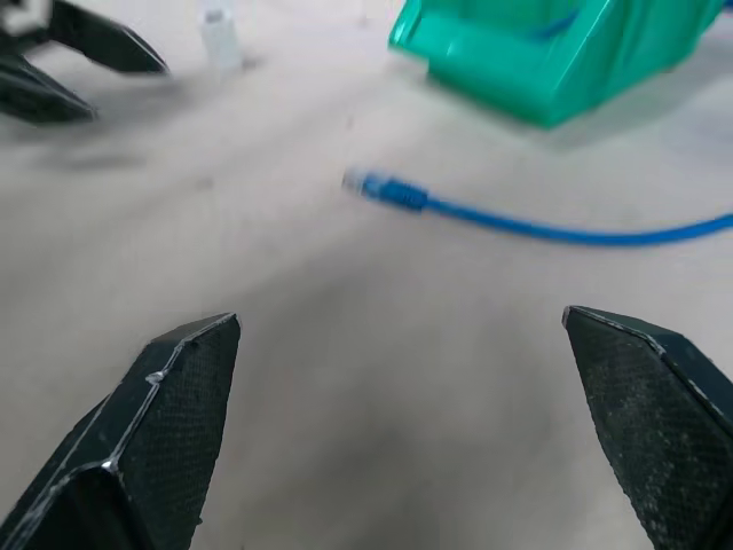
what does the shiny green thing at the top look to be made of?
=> It looks like glossy plastic.
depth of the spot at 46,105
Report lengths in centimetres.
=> 23.2 centimetres
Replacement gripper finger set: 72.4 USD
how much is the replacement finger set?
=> The replacement gripper finger set costs 72.4 USD.
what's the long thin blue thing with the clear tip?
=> It's a network cable with a plug on its end.
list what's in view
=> There's a blue network cable, a green bin, a small whitish translucent object, and black gripper fingers at the bottom and top left, over a pale surface.
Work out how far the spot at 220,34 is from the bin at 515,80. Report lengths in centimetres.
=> 19.0 centimetres
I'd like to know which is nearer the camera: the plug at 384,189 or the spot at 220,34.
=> the plug
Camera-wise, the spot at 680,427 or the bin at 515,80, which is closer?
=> the spot at 680,427
